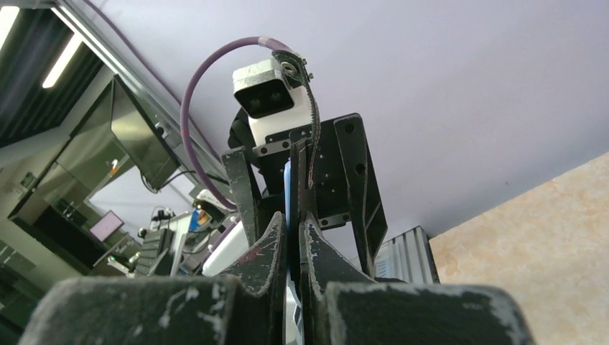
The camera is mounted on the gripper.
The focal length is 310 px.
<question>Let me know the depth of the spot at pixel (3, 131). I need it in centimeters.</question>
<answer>332.8 cm</answer>
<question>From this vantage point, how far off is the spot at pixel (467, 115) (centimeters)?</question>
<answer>62.2 cm</answer>
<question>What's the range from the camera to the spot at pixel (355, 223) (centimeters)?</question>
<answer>21.5 cm</answer>
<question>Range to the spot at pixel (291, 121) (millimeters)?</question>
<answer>267 mm</answer>
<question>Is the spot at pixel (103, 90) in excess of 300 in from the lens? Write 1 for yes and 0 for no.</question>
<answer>0</answer>
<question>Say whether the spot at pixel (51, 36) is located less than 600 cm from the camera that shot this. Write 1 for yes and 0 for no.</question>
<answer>1</answer>
